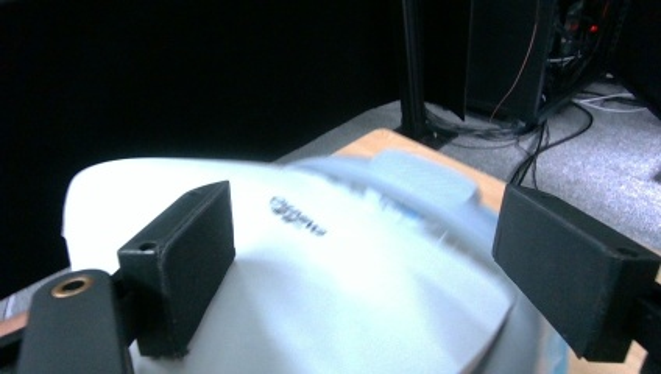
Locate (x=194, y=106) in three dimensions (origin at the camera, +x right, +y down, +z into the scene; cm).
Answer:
(-45.5, -26.8, 113.2)

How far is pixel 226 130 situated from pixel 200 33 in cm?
33.0

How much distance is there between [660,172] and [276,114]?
1511mm

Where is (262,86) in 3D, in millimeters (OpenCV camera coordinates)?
(-250, -373, 1260)

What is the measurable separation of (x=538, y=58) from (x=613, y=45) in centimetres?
73.1

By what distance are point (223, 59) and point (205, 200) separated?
118.0cm

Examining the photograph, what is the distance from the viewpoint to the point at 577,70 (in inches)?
67.31

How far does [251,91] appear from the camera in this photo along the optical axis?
4.071ft

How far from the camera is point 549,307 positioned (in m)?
0.078

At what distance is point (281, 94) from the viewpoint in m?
1.325

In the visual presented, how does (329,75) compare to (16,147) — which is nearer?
(16,147)

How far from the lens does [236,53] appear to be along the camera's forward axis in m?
1.149

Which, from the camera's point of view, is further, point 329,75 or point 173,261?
point 329,75

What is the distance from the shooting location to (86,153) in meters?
0.987

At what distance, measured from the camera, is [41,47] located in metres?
0.836

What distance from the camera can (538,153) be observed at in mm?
1530

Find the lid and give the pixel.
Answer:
(312,264)
